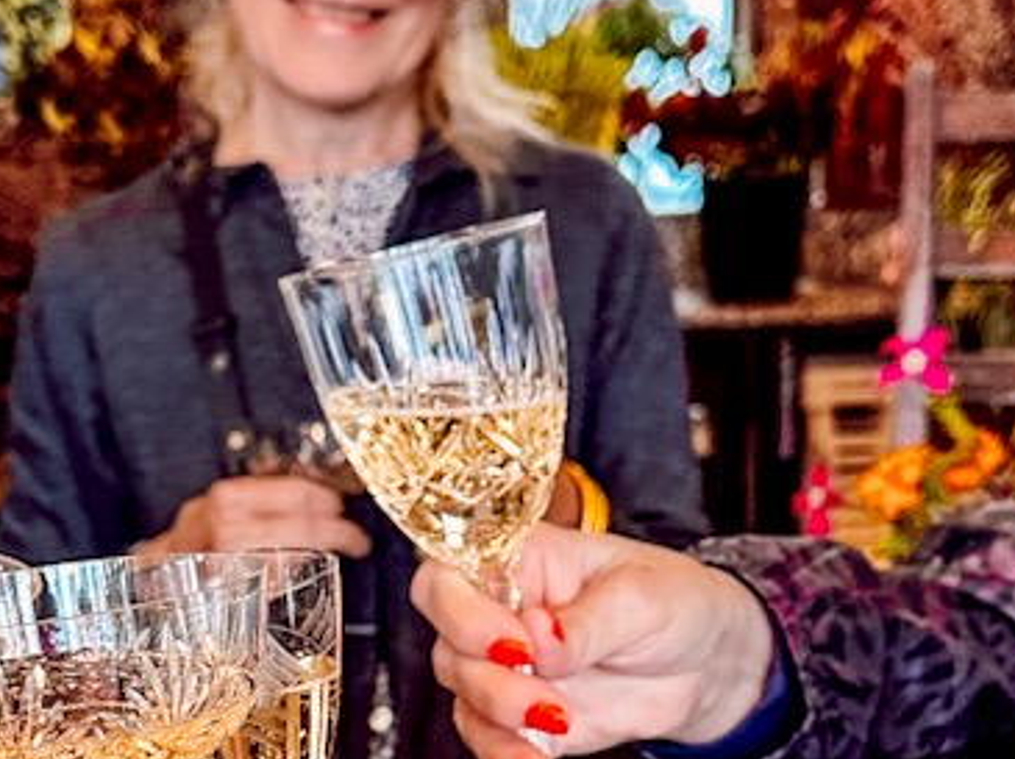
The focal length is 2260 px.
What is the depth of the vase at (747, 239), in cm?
504.3
